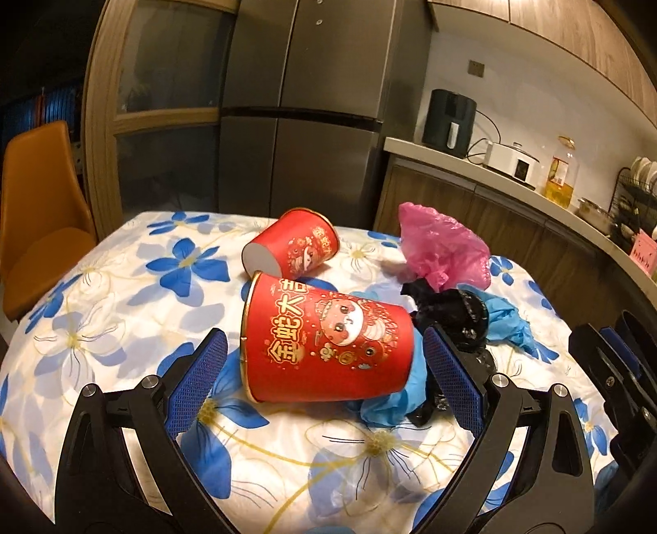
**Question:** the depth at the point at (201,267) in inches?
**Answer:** 9.7

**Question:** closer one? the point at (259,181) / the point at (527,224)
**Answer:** point at (527,224)

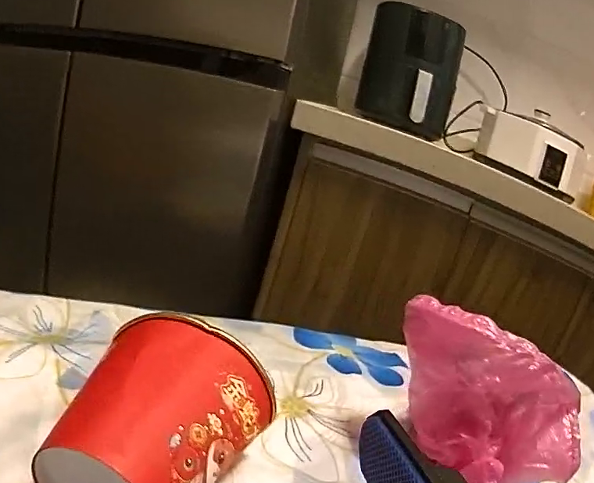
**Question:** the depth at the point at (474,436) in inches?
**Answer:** 8.4

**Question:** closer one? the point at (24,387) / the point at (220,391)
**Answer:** point at (220,391)

